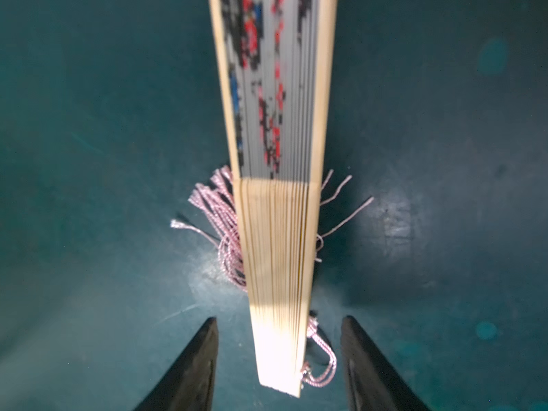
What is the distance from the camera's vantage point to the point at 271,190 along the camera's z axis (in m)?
0.082

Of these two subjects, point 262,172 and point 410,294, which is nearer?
point 262,172

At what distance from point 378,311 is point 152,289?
113mm

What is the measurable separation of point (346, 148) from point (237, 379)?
0.132m

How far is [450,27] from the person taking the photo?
0.071 m

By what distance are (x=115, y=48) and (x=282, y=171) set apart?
77 millimetres

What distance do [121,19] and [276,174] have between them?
77 millimetres

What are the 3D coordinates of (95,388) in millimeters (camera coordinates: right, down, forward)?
(-119, 113, 153)

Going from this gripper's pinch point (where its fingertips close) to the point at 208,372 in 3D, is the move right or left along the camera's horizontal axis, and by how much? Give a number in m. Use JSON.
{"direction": "left", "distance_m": 0.024}

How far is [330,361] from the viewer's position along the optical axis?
120mm

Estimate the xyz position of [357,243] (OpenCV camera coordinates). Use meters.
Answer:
(0.035, 0.015, 0.098)

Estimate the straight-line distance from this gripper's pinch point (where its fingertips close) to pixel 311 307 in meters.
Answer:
0.025

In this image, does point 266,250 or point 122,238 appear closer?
point 266,250

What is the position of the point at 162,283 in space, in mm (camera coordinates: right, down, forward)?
(-57, 37, 118)

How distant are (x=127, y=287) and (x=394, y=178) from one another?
0.138 metres

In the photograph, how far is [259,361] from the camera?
0.116 meters

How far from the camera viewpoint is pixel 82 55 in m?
0.087

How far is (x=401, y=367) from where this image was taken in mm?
116

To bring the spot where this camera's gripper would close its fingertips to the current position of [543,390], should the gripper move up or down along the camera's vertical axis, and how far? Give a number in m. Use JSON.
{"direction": "down", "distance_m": 0.032}

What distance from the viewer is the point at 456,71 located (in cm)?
7.5

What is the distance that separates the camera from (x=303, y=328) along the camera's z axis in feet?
0.334

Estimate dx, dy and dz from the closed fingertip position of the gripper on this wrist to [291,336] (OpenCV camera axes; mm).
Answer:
(9, 5, 9)

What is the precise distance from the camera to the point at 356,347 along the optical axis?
75 mm

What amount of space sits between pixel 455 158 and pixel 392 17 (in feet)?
0.161
